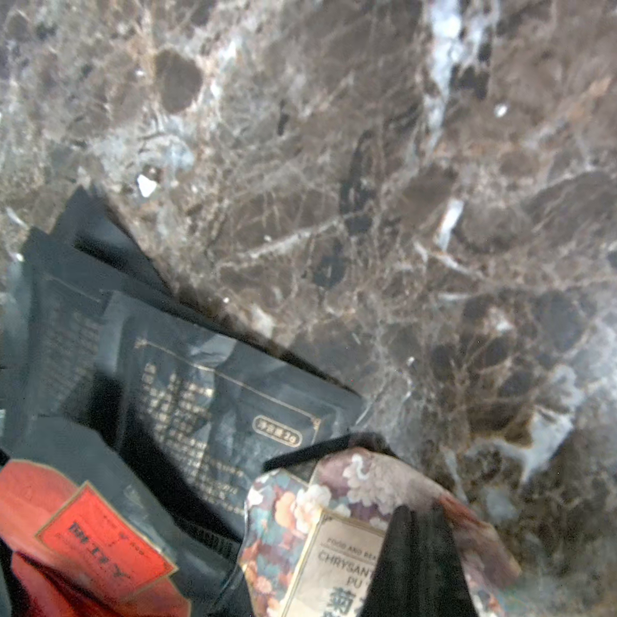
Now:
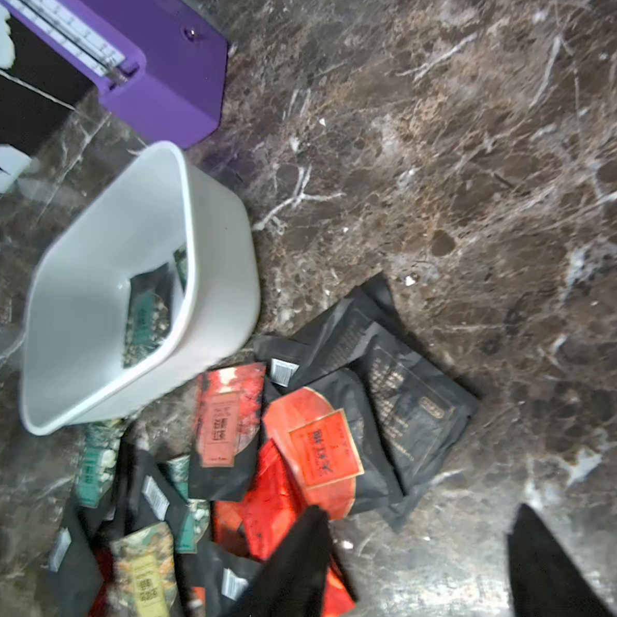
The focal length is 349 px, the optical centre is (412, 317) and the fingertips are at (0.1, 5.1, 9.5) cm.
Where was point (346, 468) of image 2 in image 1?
[147, 569]
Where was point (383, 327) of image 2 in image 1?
[135, 299]
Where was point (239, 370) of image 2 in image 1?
out of view
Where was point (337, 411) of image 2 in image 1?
[84, 487]
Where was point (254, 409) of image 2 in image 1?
out of view
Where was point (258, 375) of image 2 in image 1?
out of view
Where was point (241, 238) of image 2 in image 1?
out of view
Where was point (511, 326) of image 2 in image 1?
[353, 216]
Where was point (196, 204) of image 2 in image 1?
out of view
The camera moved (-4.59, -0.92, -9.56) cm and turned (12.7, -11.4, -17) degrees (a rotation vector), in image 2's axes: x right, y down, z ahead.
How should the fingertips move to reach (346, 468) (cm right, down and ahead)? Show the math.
In image 1: (147, 569)
Lens distortion: small
Corrected for the turn = (147, 569) rotated by (-12.7, 11.4, 17) degrees = (140, 568)
Parallax in x = 140 - 346 = -206 px
Pixels from centre = 140 - 412 = -272 px
Depth = (focal length * move right - pixels from centre * move ahead) / parallax = (349 * (-4.59) - (-272) * (-9.56)) / (-206) = (-1601.91 - 2600.32) / (-206) = -4202.23 / (-206) = 20.4 cm
Right of the camera: about -3.9 cm
Down from the camera: about 8.2 cm
From the fingertips = (right, down, depth) - fingertips = (-3.9, 8.2, 20.4) - (0.1, 5.1, 9.5) = (-4.0, 3.1, 10.9) cm
Would the fingertips close on that exact spot? no
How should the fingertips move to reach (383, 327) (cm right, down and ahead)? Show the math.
In image 1: (135, 299)
Lens distortion: small
Corrected for the turn = (135, 299) rotated by (-12.7, 11.4, 17) degrees = (239, 312)
Parallax in x = 239 - 383 = -144 px
Pixels from centre = 239 - 412 = -173 px
Depth = (focal length * move right - pixels from centre * move ahead) / parallax = (349 * (-4.59) - (-173) * (-9.56)) / (-144) = (-1601.91 - 1653.88) / (-144) = -3255.79 / (-144) = 22.6 cm
Right of the camera = (x - centre x) * depth / focal length = (383 - 412) * 22.6 / 349 = -1.9 cm
Down from the camera = (y - centre y) * depth / focal length = (327 - 317) * 22.6 / 349 = 0.6 cm
From the fingertips = (right, down, depth) - fingertips = (-1.9, 0.6, 22.6) - (0.1, 5.1, 9.5) = (-2.0, -4.5, 13.1) cm
Would the fingertips close on that exact spot? no
